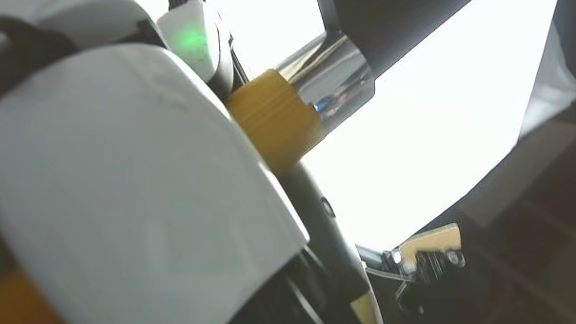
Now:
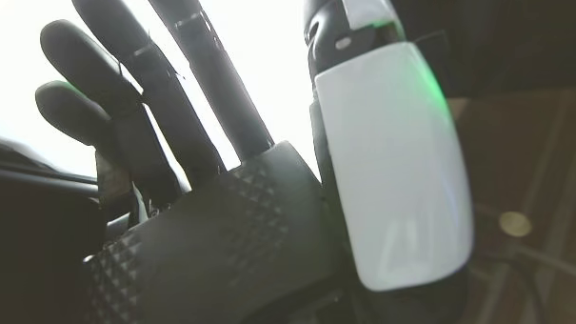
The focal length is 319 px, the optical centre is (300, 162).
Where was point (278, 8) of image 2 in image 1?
[474, 37]
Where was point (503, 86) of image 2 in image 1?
out of view
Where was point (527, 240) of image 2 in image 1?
out of view
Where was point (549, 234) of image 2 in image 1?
out of view
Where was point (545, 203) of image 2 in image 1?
out of view
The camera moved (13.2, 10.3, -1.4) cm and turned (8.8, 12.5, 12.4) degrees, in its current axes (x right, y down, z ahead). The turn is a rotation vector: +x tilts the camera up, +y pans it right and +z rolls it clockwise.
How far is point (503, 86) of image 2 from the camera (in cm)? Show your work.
Match in image 1: out of view, so can't triangulate
Estimated depth ~ 91.5 cm
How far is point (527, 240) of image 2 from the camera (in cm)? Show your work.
Match in image 1: out of view, so can't triangulate
Estimated depth ~ 187.1 cm
